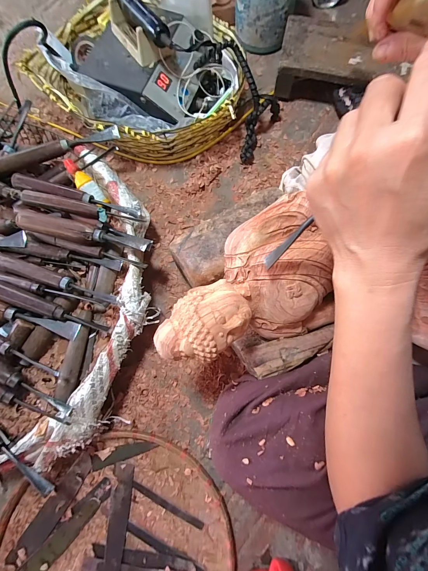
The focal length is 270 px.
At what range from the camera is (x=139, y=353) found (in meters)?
0.39

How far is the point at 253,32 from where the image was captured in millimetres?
480

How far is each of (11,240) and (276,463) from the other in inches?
16.33

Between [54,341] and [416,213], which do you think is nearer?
[416,213]

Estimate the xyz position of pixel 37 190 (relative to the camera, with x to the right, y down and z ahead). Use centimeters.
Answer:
(-23.7, -12.8, 36.1)

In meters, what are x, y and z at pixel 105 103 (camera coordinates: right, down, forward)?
(-0.167, -0.282, 0.415)

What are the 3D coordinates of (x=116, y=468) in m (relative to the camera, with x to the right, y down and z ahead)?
(-0.130, 0.244, 0.358)

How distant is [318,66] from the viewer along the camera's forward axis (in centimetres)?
42.9

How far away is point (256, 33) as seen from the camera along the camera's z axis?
0.48 meters

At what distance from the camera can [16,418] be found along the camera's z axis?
12.54 inches

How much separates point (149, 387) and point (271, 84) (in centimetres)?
57.2

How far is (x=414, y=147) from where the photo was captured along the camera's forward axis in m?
0.13

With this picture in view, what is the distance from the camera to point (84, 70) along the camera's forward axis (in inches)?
15.54

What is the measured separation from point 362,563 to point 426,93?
10.42 inches

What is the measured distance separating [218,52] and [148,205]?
0.24 meters

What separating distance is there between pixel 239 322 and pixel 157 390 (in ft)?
0.69

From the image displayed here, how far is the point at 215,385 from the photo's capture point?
38.5cm

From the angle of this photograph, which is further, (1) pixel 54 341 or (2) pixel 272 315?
(1) pixel 54 341

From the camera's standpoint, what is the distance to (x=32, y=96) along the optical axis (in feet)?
1.57

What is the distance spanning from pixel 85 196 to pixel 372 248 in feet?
1.14

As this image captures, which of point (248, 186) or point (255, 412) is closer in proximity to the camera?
point (255, 412)

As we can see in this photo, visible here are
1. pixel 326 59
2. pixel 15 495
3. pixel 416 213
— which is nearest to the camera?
pixel 416 213

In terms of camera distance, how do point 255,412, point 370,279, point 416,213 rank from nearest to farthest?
point 416,213, point 370,279, point 255,412
